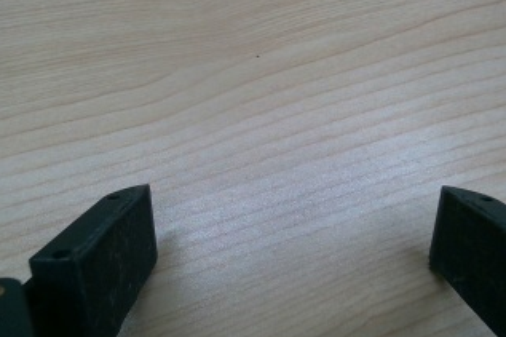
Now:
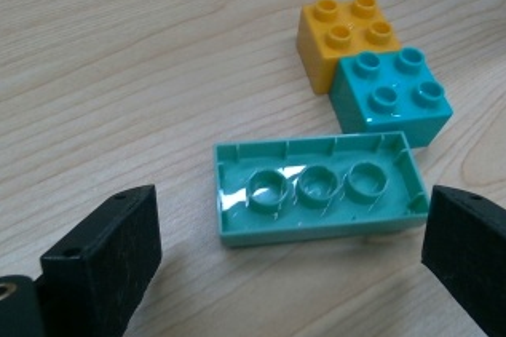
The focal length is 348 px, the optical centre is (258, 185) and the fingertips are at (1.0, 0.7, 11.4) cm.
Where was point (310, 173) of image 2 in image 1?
out of view
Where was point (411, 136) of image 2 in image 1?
out of view
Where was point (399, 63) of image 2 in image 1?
out of view
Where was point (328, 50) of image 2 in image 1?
out of view
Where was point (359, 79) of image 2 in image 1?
out of view
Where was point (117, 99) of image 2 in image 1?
[418, 77]
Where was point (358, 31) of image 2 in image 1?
out of view
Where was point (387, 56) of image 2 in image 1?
out of view
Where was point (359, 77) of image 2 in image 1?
out of view
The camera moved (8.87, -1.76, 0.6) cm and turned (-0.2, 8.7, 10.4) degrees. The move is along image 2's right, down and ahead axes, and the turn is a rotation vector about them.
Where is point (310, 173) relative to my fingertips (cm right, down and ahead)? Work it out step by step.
Same point in image 1: out of view, so can't triangulate
Depth ≈ 11.2 cm
Right of the camera = (x − centre x) × depth / focal length = (310 − 258) × 11.2 / 348 = 1.7 cm
Down from the camera = (y − centre y) × depth / focal length = (173 − 185) × 11.2 / 348 = -0.4 cm
Offset = (right, down, depth) − fingertips = (1.7, -0.4, 11.2) − (1.0, 0.7, 11.4) = (0.7, -1.1, -0.2) cm
Would the fingertips close on that exact spot? maybe
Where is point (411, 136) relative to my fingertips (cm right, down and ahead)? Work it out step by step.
Same point in image 1: out of view, so can't triangulate
Depth ≈ 12.3 cm
Right of the camera = (x − centre x) × depth / focal length = (411 − 258) × 12.3 / 348 = 5.4 cm
Down from the camera = (y − centre y) × depth / focal length = (136 − 185) × 12.3 / 348 = -1.7 cm
Offset = (right, down, depth) − fingertips = (5.4, -1.7, 12.3) − (1.0, 0.7, 11.4) = (4.4, -2.4, 0.9) cm
Would the fingertips close on that exact spot? no
